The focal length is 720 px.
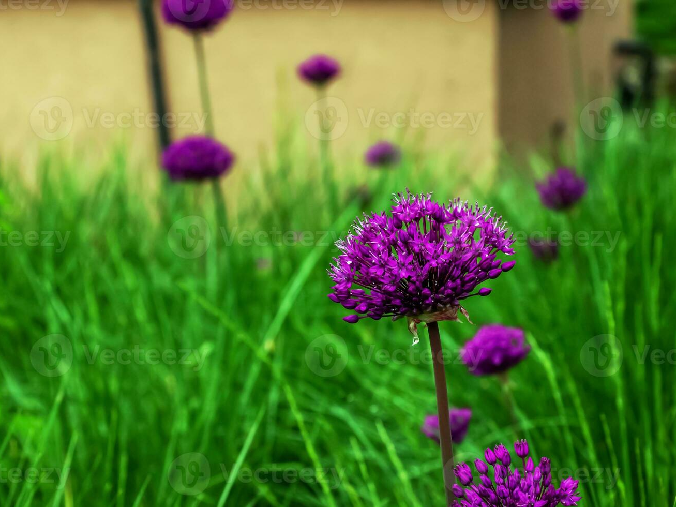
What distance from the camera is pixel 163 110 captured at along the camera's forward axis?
625cm

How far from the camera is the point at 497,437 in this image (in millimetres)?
1918

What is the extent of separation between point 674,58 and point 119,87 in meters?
21.4

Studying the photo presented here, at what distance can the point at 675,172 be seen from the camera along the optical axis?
2.37 m

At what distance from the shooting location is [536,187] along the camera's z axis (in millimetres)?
2692

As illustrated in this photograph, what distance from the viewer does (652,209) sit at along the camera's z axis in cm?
271

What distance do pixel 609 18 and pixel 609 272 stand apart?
10.1 m

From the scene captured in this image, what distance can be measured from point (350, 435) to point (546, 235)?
1162 mm

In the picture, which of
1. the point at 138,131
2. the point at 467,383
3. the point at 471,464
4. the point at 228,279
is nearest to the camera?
the point at 471,464

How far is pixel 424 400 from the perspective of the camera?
2.21 meters

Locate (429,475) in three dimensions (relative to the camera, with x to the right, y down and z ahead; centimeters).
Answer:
(25, 61, 198)

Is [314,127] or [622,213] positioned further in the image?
[314,127]

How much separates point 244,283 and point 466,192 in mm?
3613

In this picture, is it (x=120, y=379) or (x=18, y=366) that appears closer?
(x=120, y=379)

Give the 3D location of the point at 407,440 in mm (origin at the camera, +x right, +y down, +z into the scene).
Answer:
(198, 528, 2029)

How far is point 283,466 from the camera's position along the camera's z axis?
2062 millimetres

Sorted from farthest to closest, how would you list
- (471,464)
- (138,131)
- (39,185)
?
(138,131) > (39,185) > (471,464)

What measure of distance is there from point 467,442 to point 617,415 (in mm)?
413

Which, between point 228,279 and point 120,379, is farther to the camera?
point 228,279

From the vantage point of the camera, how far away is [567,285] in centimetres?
243

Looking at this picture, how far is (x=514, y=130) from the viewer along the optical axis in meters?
9.66

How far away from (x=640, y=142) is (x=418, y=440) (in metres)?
2.93

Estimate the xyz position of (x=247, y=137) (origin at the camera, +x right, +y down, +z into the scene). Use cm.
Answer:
(-86, -110, 681)
